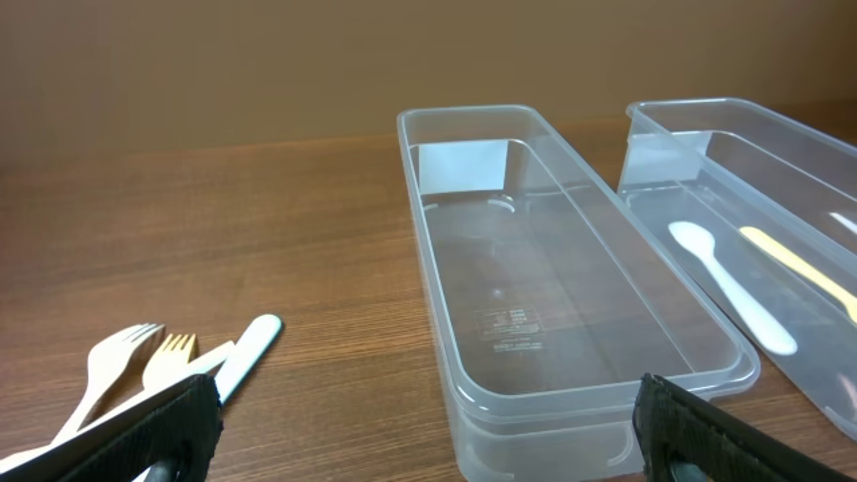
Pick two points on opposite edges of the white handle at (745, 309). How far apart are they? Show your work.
Actual size: about 7.7 cm
Endpoints: (712, 276), (791, 354)
Size in the image = sqrt((791 - 712)^2 + (354 - 276)^2) = 111 px
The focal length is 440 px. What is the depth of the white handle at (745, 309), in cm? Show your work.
Distance from the camera = focal length * actual size / size in the image = 440 * 7.7 / 111 = 30.5 cm
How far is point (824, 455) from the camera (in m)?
0.244
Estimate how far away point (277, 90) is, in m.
0.552
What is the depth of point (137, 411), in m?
0.074
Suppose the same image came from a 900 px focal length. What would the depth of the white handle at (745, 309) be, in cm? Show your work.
Distance from the camera = focal length * actual size / size in the image = 900 * 7.7 / 111 = 62.4 cm
